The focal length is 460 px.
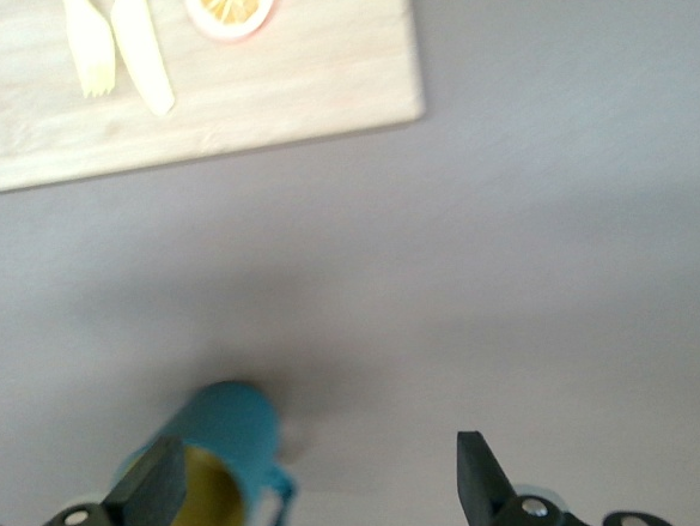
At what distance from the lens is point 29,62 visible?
0.318m

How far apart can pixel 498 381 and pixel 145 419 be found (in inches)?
10.77

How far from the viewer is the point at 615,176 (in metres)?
0.319

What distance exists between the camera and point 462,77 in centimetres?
31.8

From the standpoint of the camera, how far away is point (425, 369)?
0.344 metres

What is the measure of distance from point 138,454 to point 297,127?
0.793ft

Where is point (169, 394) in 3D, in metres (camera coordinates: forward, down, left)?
(0.355, 0.102, 0.140)

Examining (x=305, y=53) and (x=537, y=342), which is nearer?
(x=305, y=53)

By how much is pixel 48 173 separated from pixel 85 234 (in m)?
0.049

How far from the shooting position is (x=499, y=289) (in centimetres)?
33.3

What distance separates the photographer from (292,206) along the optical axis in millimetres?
336

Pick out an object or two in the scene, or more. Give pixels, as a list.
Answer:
- cup (212, 479)

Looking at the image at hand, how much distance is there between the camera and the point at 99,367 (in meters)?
0.357

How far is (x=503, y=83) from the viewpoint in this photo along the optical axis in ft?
1.040

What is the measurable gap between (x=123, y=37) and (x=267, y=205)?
0.465 feet

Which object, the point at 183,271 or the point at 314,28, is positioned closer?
the point at 314,28

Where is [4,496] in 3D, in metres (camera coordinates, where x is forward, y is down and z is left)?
(0.373, 0.191, 0.283)

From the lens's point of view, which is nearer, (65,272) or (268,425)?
(268,425)
